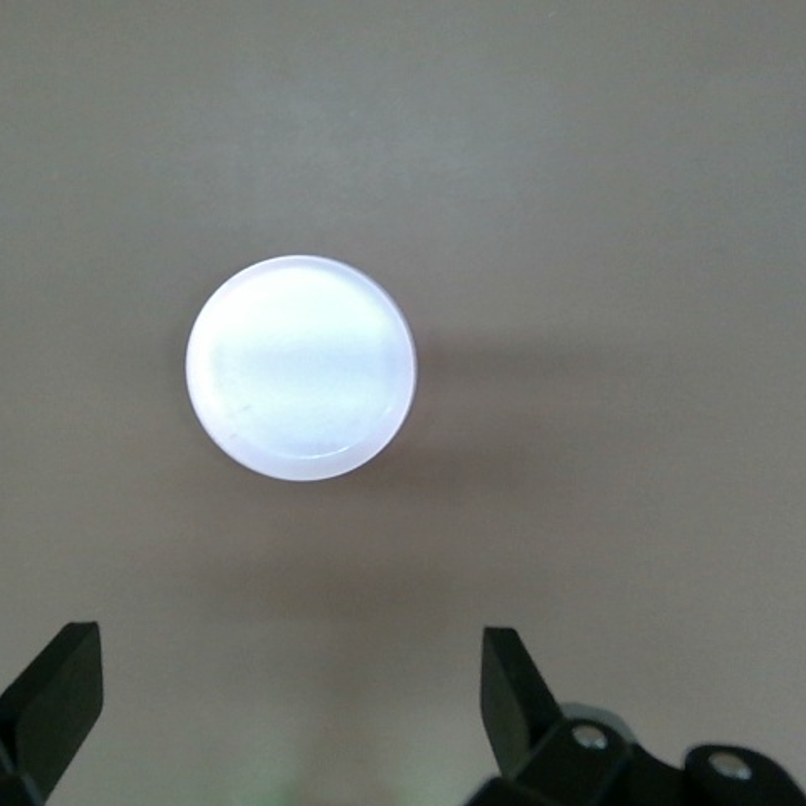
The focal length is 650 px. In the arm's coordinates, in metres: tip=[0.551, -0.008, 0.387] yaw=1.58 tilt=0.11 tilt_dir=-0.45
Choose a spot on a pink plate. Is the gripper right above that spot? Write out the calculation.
Pink plate: pixel (301, 366)
Going straight down, the gripper lands at: (344, 379)
Offset right in the picture ≈ -0.035 m
Offset up in the picture ≈ 0.010 m
Picture right, in the arm's axes = (cos(yaw), sin(yaw)) = (cos(1.58), sin(1.58)) = (-0.009, 1.000)
Picture up, in the arm's axes = (-sin(yaw), cos(yaw)) = (-1.000, -0.009)
Move = offset right × picture right + offset up × picture up = -0.035 × (-0.009, 1.000) + 0.010 × (-1.000, -0.009) = (-0.010, -0.035) m
Target = tip + move = (0.551, -0.008) + (-0.010, -0.035) = (0.541, -0.043) m
Distance to move = √((-0.010)² + (-0.035)²) = 0.036 m
Lined up (within 0.02 m)? 0.036 ≥ 0.02, so no
